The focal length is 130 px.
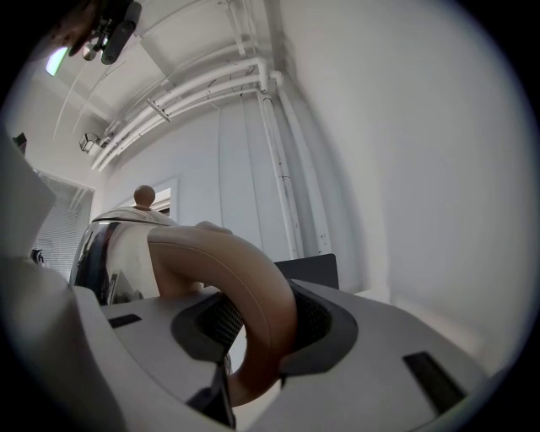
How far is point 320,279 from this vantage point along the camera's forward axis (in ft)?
1.890

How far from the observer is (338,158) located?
0.864 m

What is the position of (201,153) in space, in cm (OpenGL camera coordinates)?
(-69.7, 63.6, -114.4)

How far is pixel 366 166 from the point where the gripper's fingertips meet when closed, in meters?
0.808

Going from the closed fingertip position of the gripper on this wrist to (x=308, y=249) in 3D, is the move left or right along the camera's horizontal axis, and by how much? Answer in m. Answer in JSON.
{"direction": "right", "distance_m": 0.288}

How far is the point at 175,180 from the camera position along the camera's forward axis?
1112mm

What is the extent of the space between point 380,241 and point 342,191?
19.14 inches

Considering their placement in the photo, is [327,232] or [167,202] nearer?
[327,232]

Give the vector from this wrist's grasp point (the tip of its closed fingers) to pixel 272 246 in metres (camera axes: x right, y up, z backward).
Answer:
(0.034, -0.175, -0.815)

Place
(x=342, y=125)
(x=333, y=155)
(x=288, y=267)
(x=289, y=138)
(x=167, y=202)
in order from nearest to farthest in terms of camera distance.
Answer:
1. (x=288, y=267)
2. (x=342, y=125)
3. (x=333, y=155)
4. (x=289, y=138)
5. (x=167, y=202)

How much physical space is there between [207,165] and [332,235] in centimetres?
125.8

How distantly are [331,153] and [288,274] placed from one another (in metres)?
0.996

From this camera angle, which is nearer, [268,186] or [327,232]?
[327,232]

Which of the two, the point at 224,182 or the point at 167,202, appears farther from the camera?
the point at 167,202

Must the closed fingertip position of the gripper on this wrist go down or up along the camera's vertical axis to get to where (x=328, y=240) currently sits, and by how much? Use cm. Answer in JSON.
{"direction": "down", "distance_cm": 11.0}

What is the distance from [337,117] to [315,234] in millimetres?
851

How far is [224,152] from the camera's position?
3.633 ft

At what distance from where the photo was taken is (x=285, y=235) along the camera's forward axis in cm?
92.0

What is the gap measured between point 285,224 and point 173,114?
1.891m

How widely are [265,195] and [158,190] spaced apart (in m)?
1.203

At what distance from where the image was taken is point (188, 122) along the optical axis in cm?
127.7

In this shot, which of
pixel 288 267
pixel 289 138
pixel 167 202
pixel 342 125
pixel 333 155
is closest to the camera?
pixel 288 267

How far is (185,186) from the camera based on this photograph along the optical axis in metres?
1.108

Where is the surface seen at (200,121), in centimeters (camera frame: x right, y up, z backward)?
(-84.2, 115.2, -124.1)

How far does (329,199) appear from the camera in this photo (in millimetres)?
923

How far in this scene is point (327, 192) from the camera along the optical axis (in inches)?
36.71

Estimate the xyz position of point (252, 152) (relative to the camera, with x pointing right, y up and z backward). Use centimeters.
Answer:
(-14.7, 56.9, -106.5)
